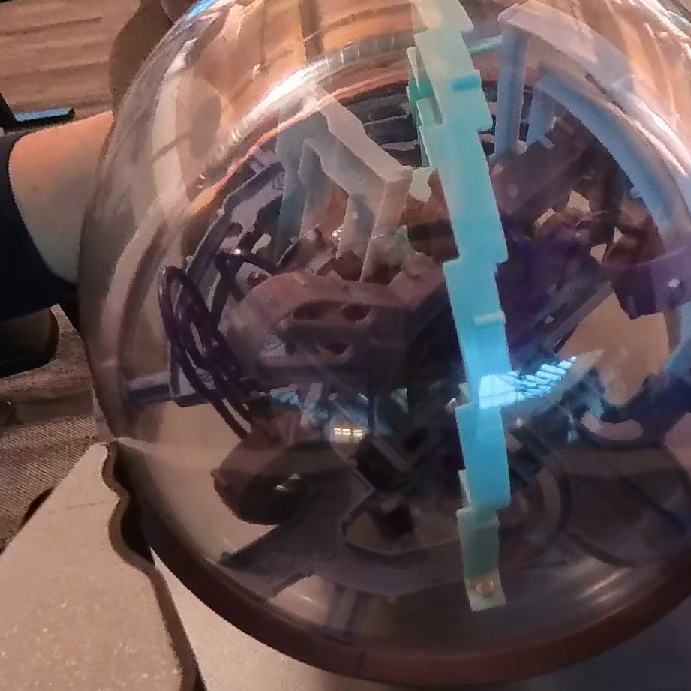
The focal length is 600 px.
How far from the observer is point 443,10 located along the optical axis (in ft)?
0.364

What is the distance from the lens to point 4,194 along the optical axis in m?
0.381

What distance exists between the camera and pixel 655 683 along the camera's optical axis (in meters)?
0.142

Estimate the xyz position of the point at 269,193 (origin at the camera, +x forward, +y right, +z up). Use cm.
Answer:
(11.1, -1.0, 2.2)

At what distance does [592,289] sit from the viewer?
9.5 centimetres

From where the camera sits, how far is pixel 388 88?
0.109 m

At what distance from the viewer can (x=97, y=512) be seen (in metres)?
0.104

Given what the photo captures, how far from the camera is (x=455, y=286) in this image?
9.3 cm

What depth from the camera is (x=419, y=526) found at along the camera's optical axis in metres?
0.097

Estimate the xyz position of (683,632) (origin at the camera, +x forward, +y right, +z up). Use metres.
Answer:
(0.151, 0.101, -0.085)

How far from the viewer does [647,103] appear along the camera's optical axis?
0.104m

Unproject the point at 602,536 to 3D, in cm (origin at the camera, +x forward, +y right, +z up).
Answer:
(9.3, 4.5, -3.3)
